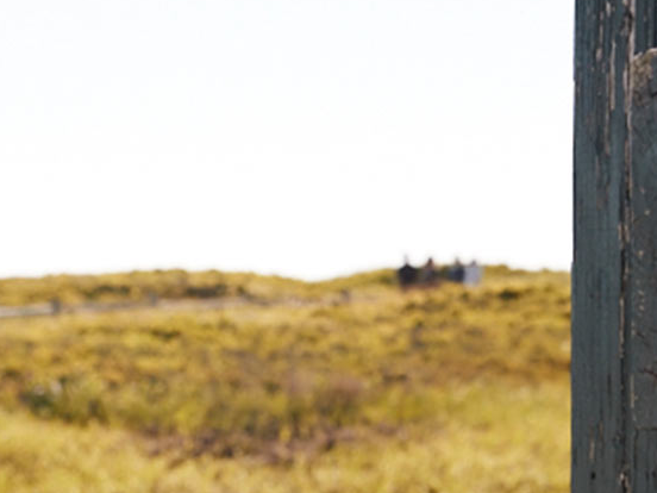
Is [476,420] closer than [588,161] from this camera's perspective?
No

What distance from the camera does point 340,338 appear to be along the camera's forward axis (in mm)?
23751

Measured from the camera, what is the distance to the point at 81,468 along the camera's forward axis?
12545 mm

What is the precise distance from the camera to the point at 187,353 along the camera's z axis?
73.9 ft

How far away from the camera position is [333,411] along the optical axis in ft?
54.1

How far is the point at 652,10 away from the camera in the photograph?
1.70 m

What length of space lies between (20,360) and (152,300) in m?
12.8

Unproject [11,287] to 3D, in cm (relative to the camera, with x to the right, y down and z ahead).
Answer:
(-717, 93, 3726)

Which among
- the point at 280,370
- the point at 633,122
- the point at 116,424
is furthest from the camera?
the point at 280,370

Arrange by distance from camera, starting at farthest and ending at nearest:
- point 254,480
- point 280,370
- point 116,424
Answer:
point 280,370 > point 116,424 > point 254,480

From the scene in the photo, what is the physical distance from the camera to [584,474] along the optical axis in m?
1.74

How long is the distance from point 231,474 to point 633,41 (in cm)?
1121

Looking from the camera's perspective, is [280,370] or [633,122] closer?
[633,122]

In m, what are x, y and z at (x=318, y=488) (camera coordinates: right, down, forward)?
(-0.08, 1.76, 12.14)

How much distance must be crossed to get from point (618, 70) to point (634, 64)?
44 millimetres

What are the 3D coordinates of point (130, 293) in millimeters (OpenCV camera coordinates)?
(-4217, 1001, 35299)

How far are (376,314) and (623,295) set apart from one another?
2678cm

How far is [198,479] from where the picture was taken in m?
12.2

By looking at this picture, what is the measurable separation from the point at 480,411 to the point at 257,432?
2254mm

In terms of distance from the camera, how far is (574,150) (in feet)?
5.78

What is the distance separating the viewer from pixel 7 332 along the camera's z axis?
25839 mm

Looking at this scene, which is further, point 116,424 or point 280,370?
point 280,370

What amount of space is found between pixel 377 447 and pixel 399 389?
316 cm
